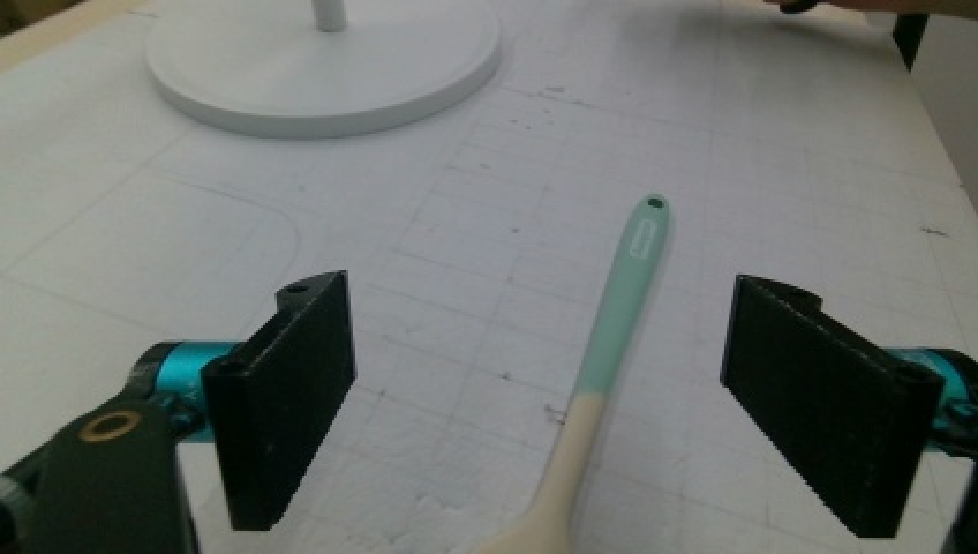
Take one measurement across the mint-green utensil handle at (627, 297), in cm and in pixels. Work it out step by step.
Real span ≈ 1.4 cm
Endpoints: (605, 291), (643, 303)
Span in the image = √((643 - 605)² + (303 - 291)²) = 40 px
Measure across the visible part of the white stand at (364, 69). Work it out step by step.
Real span ≈ 18.5 cm
Endpoints: (151, 69), (494, 69)
Span in the image = 494 - 151 = 343 px
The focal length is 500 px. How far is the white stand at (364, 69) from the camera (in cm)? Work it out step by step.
Distance = focal length × real span / span in the image = 500 × 18.5 / 343 = 27.0 cm
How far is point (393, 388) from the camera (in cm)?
16.2
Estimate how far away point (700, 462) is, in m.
0.150
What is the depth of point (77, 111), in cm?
25.5
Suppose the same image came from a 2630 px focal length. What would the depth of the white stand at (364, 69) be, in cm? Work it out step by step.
Distance = focal length × real span / span in the image = 2630 × 18.5 / 343 = 141.9 cm
